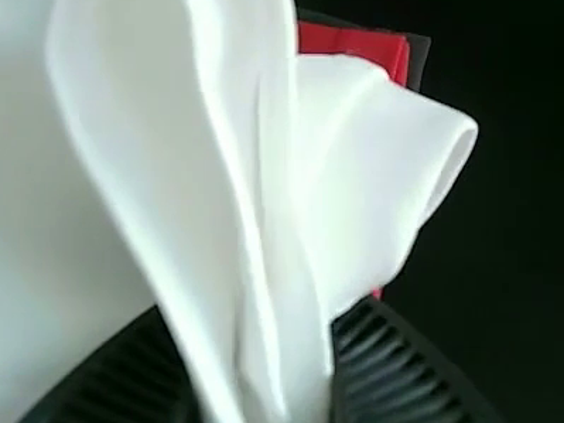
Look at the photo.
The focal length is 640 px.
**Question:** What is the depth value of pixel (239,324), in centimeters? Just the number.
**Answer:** 10.4

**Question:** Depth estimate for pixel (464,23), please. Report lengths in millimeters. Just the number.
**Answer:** 302

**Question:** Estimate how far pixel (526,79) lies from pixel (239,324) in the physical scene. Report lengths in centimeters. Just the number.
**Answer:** 26.6

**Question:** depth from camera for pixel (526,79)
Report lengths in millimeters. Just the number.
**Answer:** 319

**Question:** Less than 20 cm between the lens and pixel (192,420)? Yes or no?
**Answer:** Yes

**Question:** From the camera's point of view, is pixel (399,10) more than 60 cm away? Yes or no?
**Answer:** No

